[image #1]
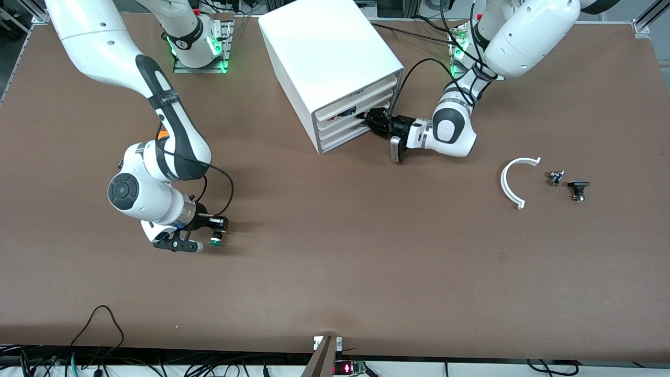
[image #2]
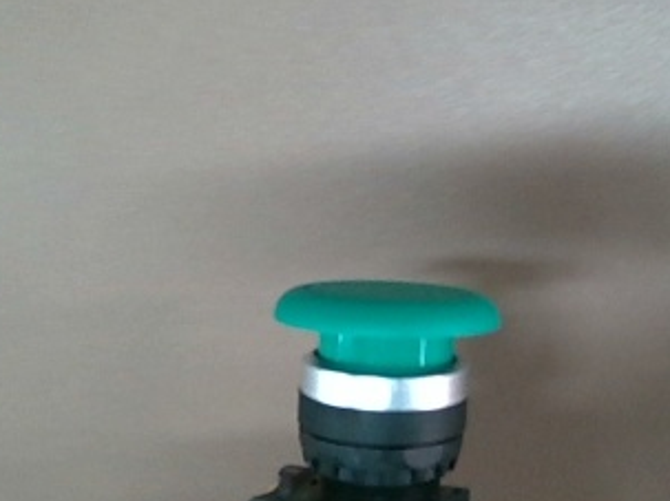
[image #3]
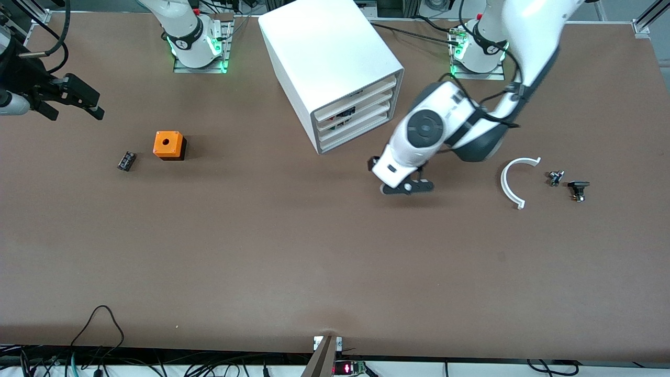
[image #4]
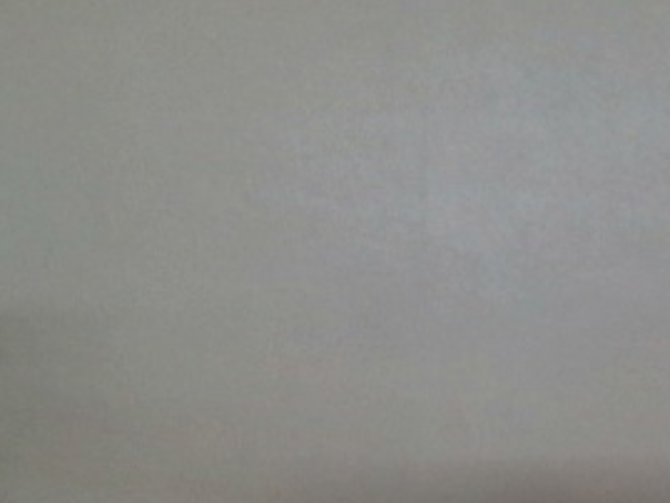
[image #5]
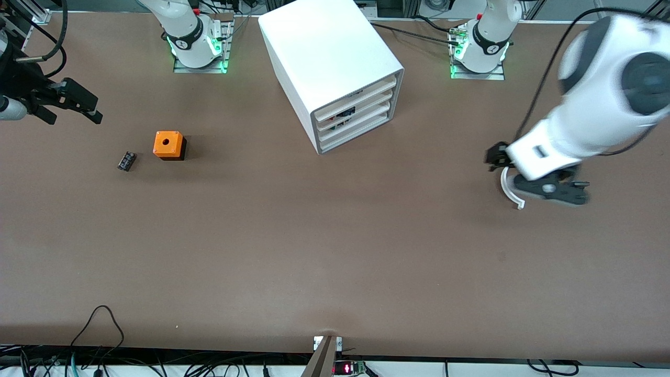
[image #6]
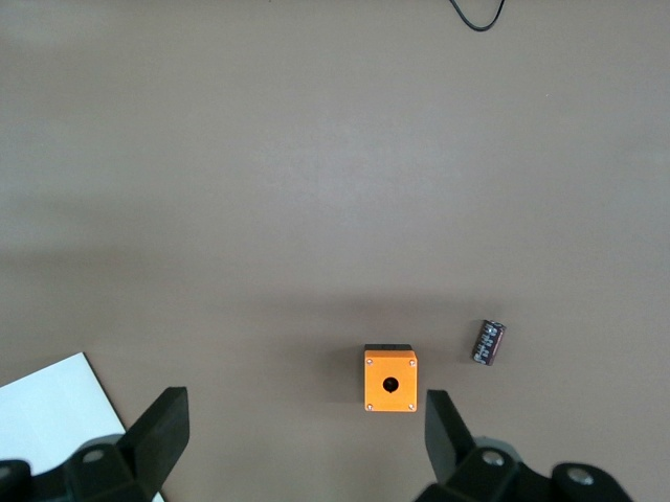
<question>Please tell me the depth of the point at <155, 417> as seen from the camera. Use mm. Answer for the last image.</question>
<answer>approximately 126 millimetres</answer>
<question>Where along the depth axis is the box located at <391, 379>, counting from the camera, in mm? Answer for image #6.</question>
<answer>approximately 576 millimetres</answer>
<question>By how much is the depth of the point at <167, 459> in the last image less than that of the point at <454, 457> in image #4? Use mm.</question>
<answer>476 millimetres</answer>
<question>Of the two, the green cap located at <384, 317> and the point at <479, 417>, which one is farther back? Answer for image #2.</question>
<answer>the point at <479, 417></answer>
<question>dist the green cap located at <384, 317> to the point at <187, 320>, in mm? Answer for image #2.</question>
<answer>approximately 117 millimetres</answer>
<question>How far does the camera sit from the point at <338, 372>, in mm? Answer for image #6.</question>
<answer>approximately 631 millimetres</answer>
